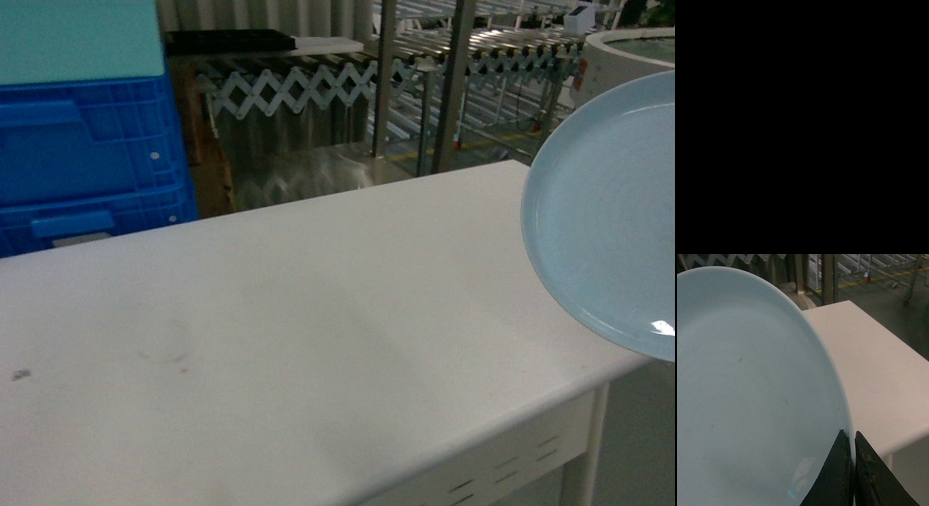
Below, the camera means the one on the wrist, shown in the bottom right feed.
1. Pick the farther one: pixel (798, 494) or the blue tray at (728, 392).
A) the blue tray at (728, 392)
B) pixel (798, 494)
A
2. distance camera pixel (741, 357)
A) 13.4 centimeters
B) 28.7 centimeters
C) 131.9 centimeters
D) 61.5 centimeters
A
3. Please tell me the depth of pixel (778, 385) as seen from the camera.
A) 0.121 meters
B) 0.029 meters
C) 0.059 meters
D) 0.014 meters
A
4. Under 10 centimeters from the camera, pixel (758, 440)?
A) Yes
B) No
B
